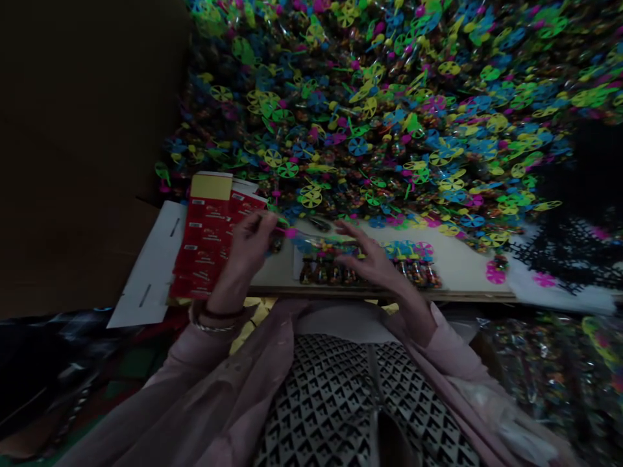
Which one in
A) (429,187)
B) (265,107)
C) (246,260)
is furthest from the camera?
(429,187)

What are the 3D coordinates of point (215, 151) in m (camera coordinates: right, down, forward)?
(-0.195, -0.220, 0.420)

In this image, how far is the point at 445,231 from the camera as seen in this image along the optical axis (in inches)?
19.31

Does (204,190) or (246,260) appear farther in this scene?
(204,190)

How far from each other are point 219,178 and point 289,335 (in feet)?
1.290

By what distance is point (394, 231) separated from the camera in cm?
49.1

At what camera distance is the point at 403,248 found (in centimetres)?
44.8

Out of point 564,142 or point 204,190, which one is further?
point 564,142

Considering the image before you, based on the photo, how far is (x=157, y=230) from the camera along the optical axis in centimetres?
41.6

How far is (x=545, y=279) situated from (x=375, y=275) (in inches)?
20.08

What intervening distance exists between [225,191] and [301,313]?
1.176ft

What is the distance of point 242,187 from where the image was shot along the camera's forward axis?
1.425 ft

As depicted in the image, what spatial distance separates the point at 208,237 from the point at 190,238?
0.040 m

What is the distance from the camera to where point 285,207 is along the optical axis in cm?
46.7

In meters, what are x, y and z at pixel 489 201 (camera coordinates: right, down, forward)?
(0.442, -0.105, 0.510)

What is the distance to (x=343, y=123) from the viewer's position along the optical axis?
0.404m

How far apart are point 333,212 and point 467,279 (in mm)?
372

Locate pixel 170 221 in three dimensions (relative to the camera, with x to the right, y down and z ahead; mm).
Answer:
(-294, -33, 431)

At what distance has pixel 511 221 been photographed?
500 millimetres

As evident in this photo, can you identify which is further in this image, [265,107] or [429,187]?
[429,187]

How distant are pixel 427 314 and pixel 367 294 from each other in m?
0.146

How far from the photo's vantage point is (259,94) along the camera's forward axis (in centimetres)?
41.0

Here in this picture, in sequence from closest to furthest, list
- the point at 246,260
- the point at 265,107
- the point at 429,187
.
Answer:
the point at 246,260, the point at 265,107, the point at 429,187
